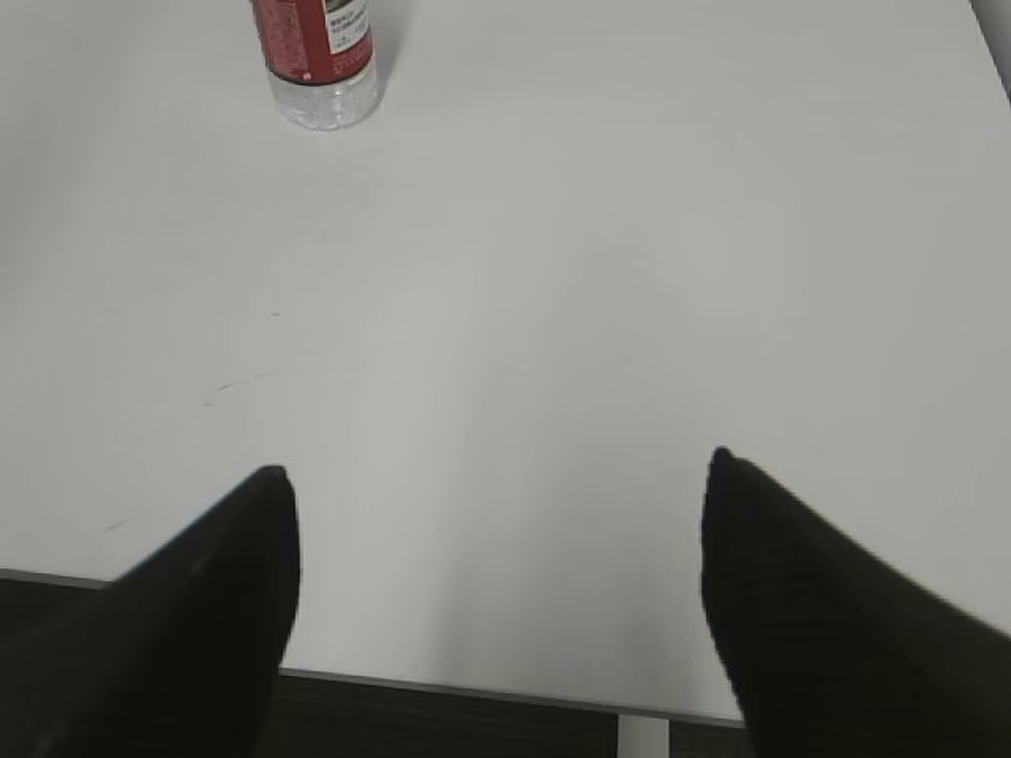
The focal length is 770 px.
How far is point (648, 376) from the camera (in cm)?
36.1
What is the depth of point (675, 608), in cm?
30.2
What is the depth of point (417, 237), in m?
0.403
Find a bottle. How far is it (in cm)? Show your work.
Pixel: (318, 46)
Opposite edges: (268, 68), (372, 53)
Size in the image = sqrt((372 - 268)^2 + (68 - 53)^2) = 105 px
Physical size ≈ 5.7 cm
Depth = focal length * physical size / size in the image = 770 * 5.7 / 105 = 41.8 cm
